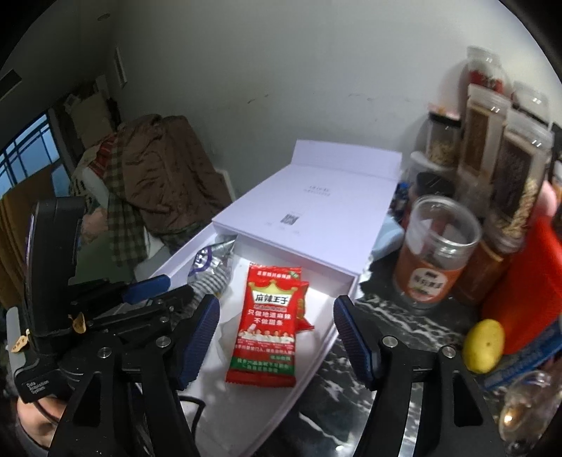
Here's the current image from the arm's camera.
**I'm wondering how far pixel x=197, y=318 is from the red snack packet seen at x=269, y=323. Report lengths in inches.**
Close to 4.4 inches.

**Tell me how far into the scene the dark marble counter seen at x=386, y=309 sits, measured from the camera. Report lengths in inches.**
Its depth is about 8.9 inches.

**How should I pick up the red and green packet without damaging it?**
Grip it gently around the middle and lift it slowly, so that you don't squeeze it hard enough to burst it.

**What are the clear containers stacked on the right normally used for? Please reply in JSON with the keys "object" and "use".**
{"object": "clear containers", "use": "storing dry foods or ingredients"}

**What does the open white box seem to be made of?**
It seems to be made of cardboard.

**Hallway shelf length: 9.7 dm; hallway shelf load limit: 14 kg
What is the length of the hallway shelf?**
The hallway shelf is 9.7 dm long.

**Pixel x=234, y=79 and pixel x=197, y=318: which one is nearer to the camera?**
Pixel x=197, y=318 is closer to the camera.

